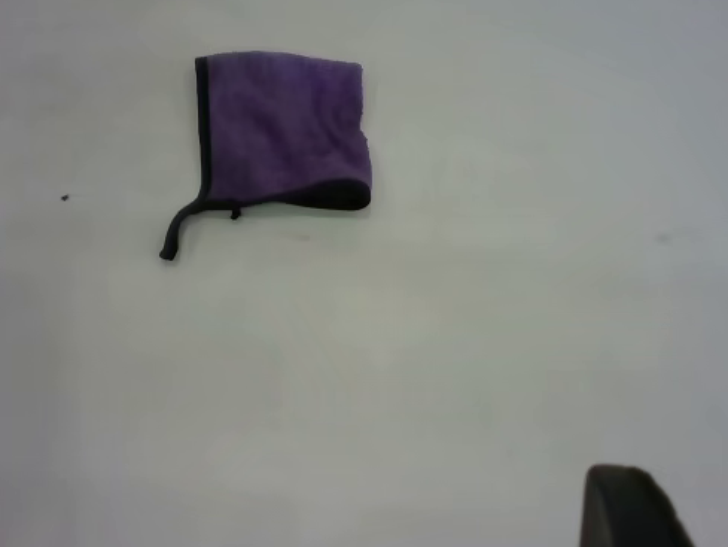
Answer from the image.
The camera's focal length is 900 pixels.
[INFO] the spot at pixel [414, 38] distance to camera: 642 mm
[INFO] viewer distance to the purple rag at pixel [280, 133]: 577 mm
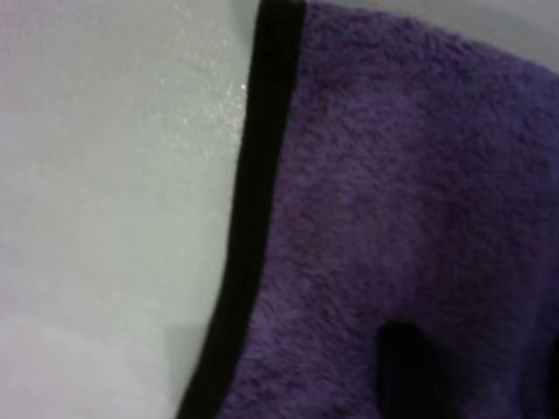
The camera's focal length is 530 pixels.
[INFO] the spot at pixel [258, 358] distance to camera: 120 mm
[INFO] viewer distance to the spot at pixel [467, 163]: 112 mm
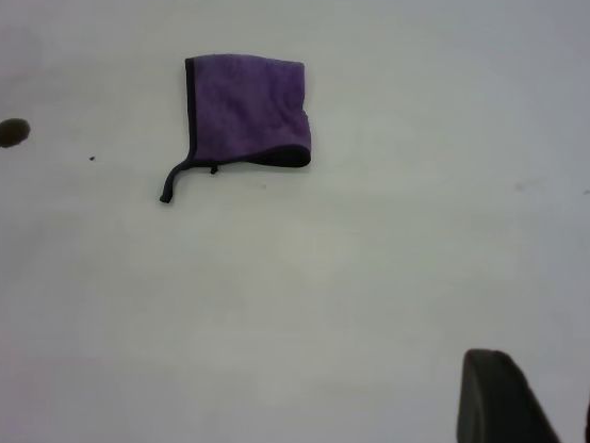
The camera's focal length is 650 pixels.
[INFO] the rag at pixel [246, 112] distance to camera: 577 mm
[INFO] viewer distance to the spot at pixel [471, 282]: 517 mm
